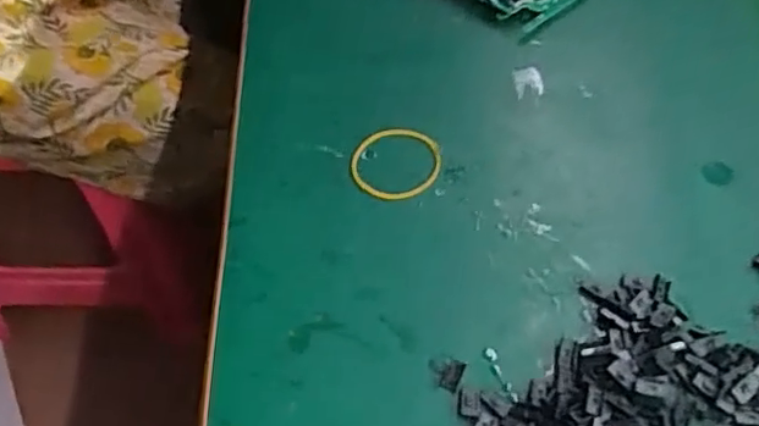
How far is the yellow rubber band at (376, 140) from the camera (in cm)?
39.4
